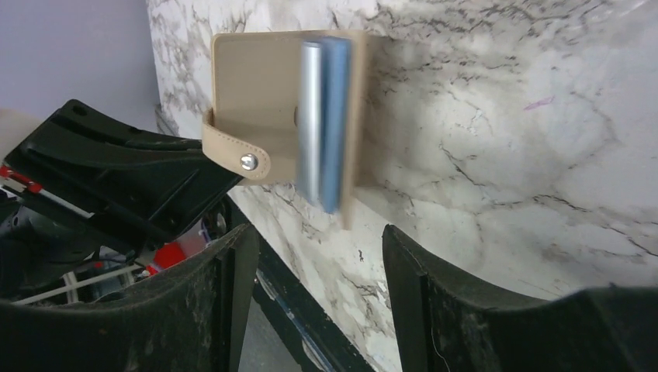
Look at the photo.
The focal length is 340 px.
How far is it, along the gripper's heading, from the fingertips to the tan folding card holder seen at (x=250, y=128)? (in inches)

around 2.9 inches

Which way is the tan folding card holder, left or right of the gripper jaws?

left

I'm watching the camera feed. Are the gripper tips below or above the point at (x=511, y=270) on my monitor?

above

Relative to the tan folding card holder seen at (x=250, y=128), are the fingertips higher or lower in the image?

lower

